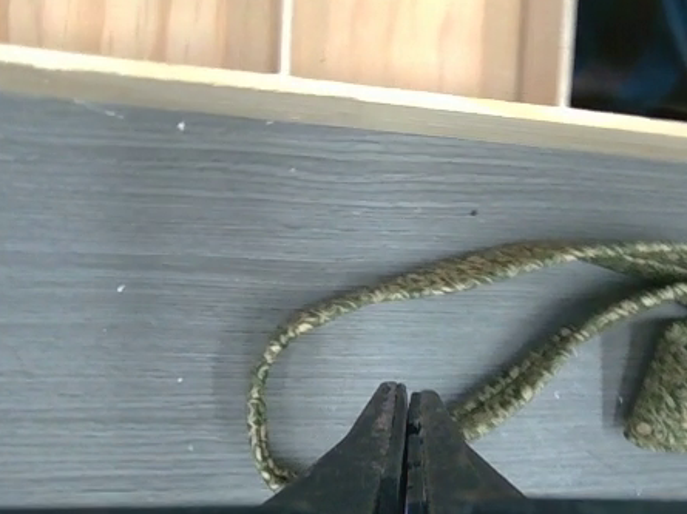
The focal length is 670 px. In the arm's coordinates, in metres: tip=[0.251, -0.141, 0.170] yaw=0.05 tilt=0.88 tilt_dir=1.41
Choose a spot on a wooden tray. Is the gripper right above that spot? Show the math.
Wooden tray: at (394, 37)
Spot straight below the gripper: (326, 354)
Offset right in the image: about 0.028 m
Offset up in the image: about 0.138 m
Image right, in the arm's axes = (cos(yaw), sin(yaw)) = (cos(0.05), sin(0.05)) = (0.999, 0.050)
Image up, in the arm's axes = (-sin(yaw), cos(yaw)) = (-0.050, 0.999)
Move = offset right * image right + offset up * image up = 0.028 * (0.999, 0.050) + 0.138 * (-0.050, 0.999) = (0.021, 0.139) m
Target = tip + move = (0.251, -0.141) + (0.021, 0.139) = (0.272, -0.002) m
Distance to move = sqrt(0.021^2 + 0.139^2) = 0.141 m
Lined up (within 0.02 m)? 0.141 >= 0.02, so no
